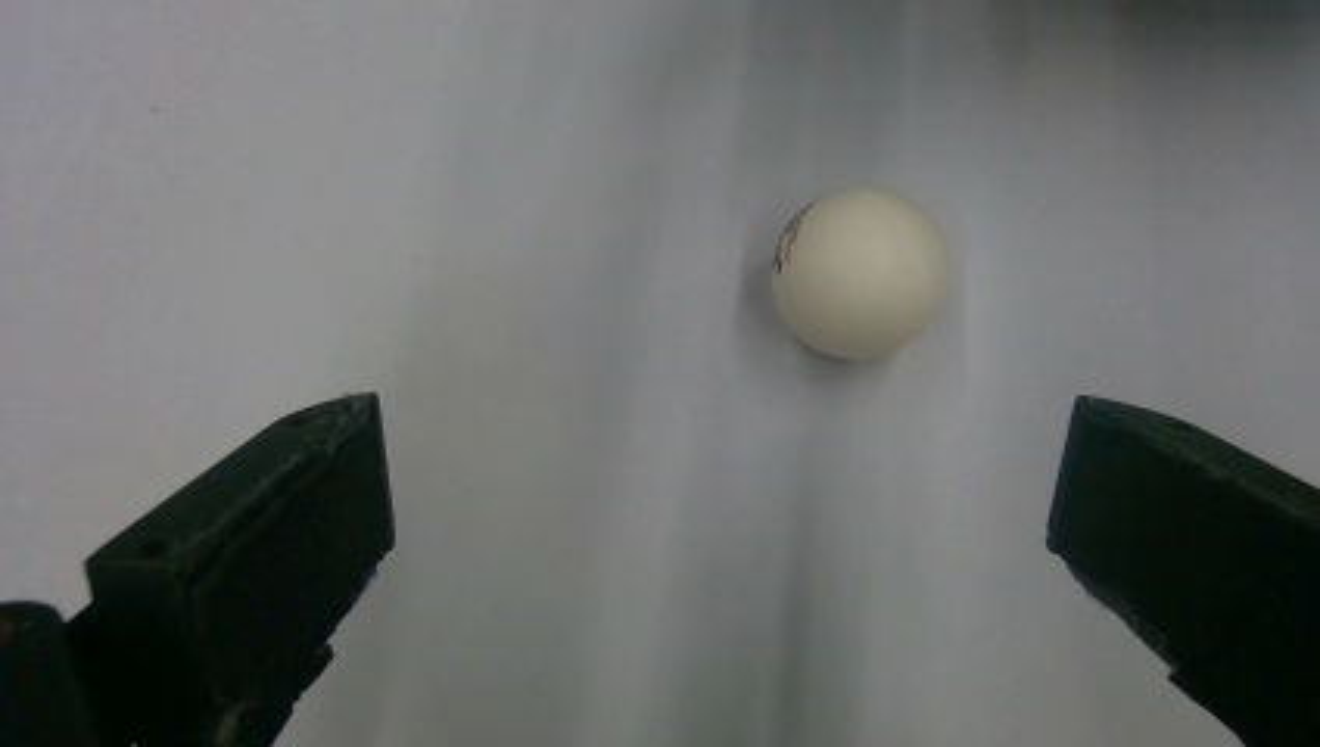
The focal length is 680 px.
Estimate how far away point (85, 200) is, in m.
0.233
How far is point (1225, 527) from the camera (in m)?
0.069
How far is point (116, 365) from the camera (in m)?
0.208
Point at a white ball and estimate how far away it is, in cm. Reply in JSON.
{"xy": [860, 284], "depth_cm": 14.4}
